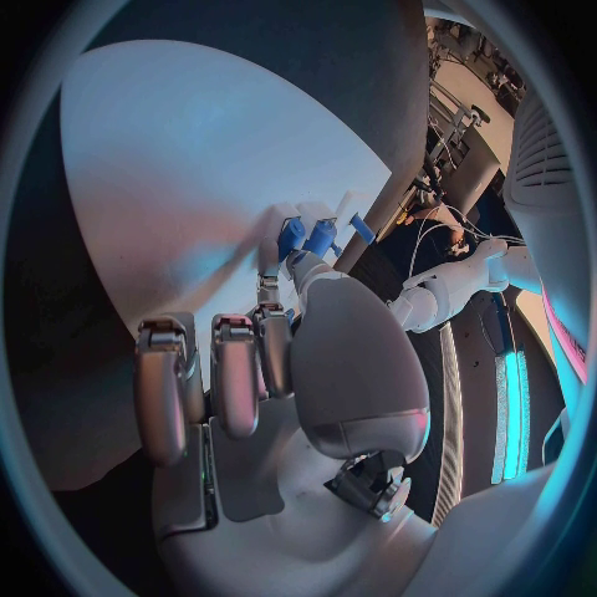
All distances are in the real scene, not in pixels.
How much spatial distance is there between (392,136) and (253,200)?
0.694 feet

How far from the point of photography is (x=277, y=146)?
8.0 cm

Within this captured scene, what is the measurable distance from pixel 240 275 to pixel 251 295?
0.04 meters

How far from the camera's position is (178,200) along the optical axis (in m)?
0.06

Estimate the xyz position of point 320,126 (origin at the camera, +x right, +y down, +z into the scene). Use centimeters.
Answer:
(1.7, -9.0, 8.7)

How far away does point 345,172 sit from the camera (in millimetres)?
145

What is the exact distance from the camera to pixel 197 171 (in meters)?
0.06

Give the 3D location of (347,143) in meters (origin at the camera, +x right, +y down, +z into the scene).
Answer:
(0.046, -0.106, 0.116)

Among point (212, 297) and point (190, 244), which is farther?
point (212, 297)

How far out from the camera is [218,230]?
91 millimetres

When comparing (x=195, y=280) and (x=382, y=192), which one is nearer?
(x=195, y=280)

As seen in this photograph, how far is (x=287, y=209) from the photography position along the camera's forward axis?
4.61 inches

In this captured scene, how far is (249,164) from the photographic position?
76 mm

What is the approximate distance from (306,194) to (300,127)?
0.05m

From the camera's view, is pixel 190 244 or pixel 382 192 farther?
pixel 382 192

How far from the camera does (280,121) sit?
6.9cm

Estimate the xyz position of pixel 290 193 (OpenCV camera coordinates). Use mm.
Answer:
(-3, -62, 115)

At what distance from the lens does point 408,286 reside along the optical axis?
352 mm

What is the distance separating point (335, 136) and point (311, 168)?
28mm

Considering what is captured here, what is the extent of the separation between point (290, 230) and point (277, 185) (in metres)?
0.03

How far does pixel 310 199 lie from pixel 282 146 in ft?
0.20

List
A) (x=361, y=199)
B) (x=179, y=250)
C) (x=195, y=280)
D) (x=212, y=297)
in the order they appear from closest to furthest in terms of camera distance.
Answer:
(x=179, y=250), (x=195, y=280), (x=212, y=297), (x=361, y=199)

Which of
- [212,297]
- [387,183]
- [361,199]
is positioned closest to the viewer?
[212,297]
